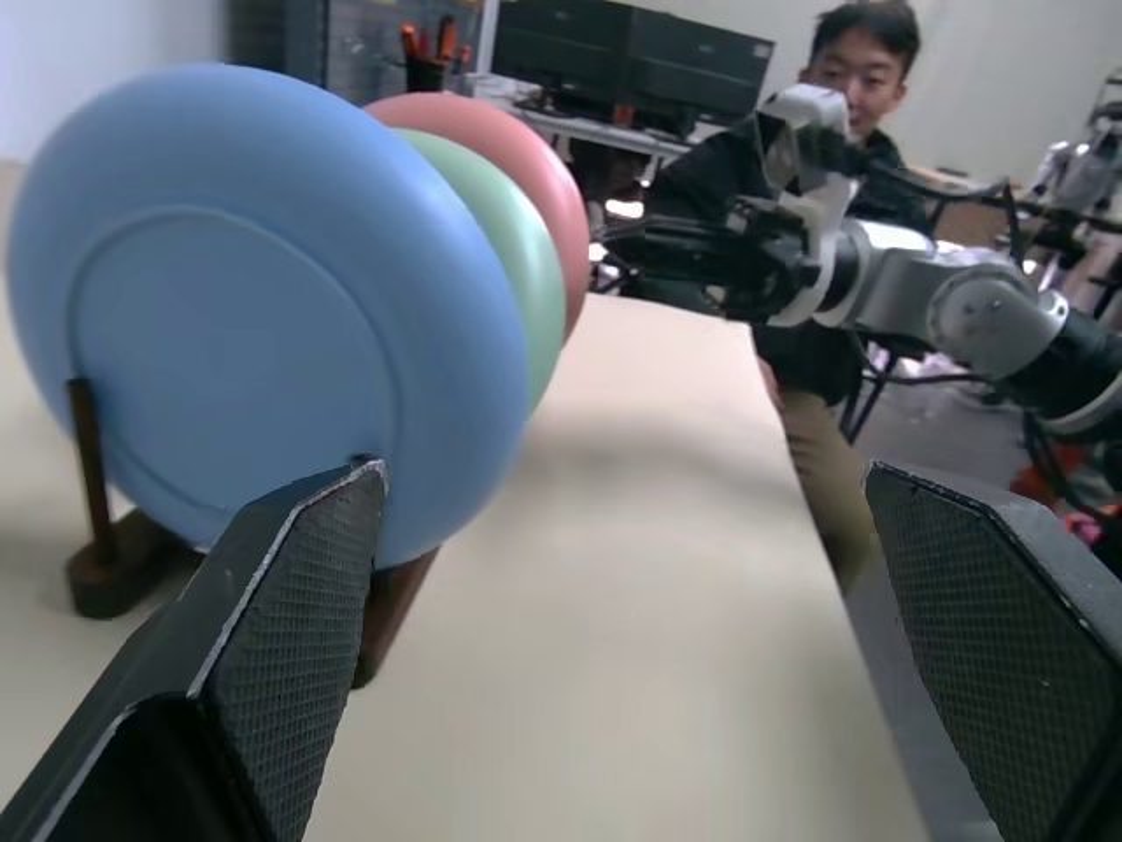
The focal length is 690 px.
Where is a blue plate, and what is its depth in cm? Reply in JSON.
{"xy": [277, 299], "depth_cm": 20.8}
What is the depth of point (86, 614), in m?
0.265
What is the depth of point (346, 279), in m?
0.202
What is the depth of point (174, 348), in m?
0.225
